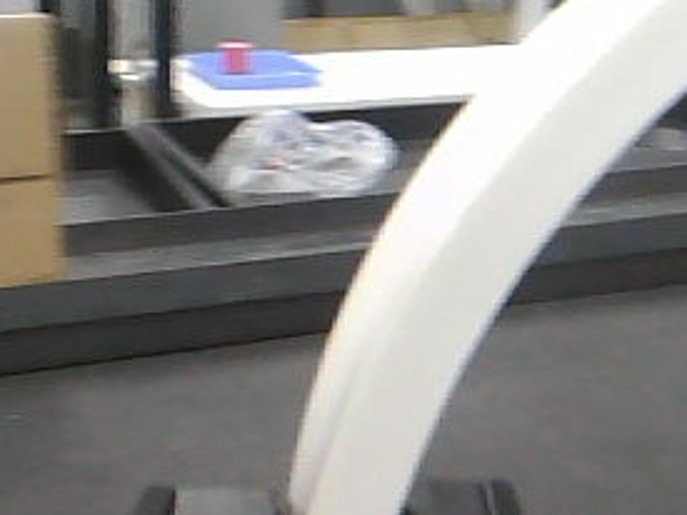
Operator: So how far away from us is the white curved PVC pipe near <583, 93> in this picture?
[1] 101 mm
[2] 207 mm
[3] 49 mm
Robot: [1]
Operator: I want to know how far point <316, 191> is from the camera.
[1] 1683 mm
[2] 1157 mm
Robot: [1]
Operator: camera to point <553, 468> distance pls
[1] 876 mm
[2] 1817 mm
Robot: [1]
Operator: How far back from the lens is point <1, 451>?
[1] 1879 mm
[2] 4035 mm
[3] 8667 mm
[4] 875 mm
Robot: [4]
